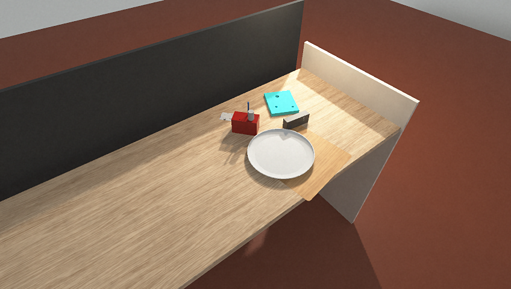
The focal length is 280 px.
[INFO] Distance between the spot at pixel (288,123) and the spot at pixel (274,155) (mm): 173
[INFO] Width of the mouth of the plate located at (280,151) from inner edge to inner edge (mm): 272
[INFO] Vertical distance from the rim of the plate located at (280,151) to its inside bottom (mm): 17
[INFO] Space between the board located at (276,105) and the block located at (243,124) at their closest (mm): 96
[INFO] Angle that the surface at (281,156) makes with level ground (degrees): 0
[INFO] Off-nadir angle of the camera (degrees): 43
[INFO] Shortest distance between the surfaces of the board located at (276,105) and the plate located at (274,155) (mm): 108
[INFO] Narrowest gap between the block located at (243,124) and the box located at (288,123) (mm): 106
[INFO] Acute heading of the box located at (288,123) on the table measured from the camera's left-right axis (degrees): 29
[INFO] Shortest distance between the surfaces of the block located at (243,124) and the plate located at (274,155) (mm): 10
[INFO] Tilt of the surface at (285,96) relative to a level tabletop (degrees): 0
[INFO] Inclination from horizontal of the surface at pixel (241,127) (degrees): 90
